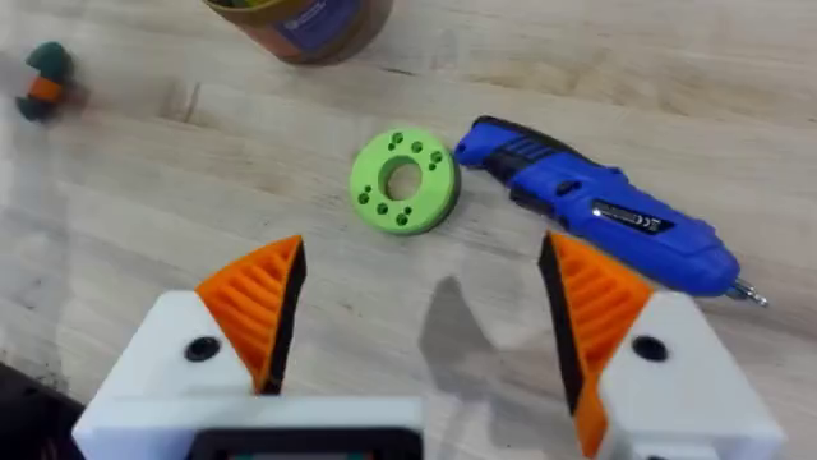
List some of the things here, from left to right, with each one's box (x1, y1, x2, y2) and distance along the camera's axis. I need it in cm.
green and orange object: [17, 42, 74, 121]; 52.4 cm
green plastic ring: [350, 129, 458, 235]; 38.6 cm
blue electric screwdriver: [456, 116, 768, 307]; 31.2 cm

